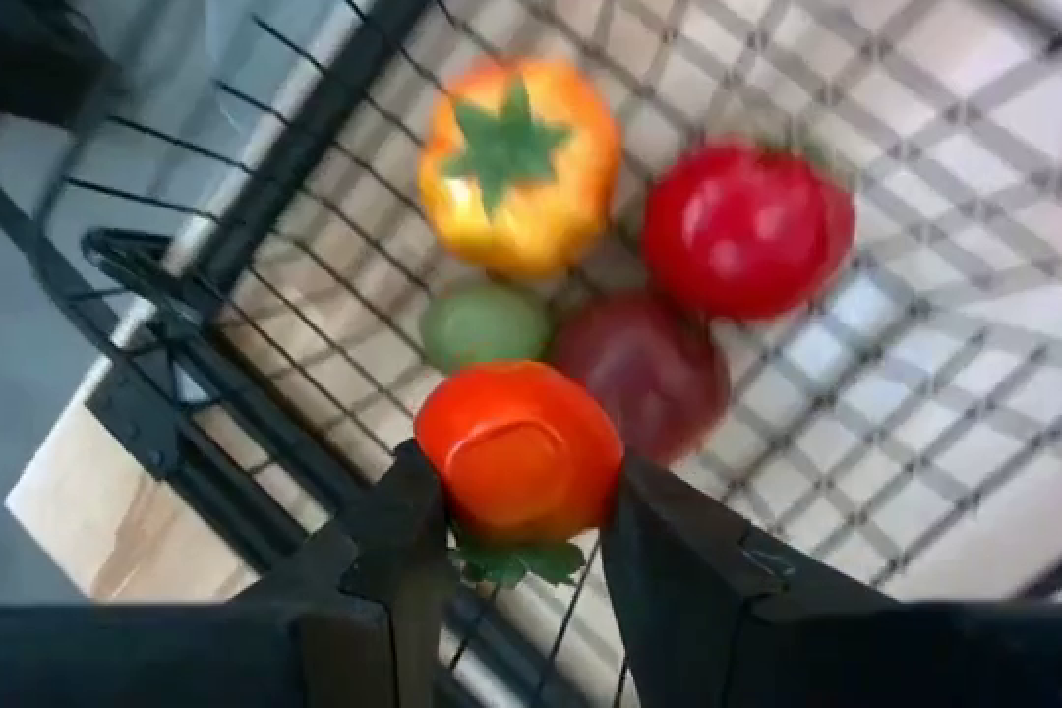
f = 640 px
Question: Scanning the photo from top to bottom, do you reach the dark red apple after the red tomato at (746, 215)?
Answer: yes

Question: Is the red tomato at (746, 215) closer to the image's left edge than to its right edge?
Answer: no

Question: To push the small green fruit at (484, 323) away from the red tomato at (746, 215), which side of the small green fruit at (484, 323) does my hand go on, right or left, from the camera's view?
Answer: right

Question: If y coordinates were measured upward from the bottom edge of the photo, which of the yellow-orange pepper at (524, 148) or the small green fruit at (484, 323) would have the smaller y?
Answer: the small green fruit

